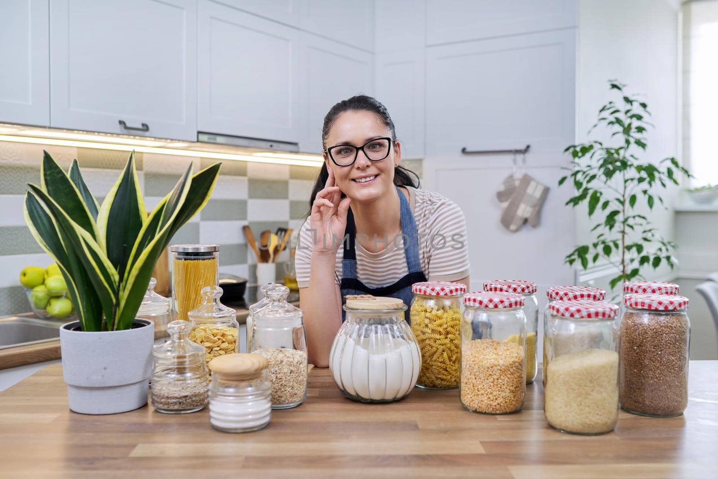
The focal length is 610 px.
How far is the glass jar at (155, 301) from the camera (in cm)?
114.5
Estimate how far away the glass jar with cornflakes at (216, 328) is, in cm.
106.1
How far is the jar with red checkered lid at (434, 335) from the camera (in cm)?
109.9
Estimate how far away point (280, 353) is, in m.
1.045
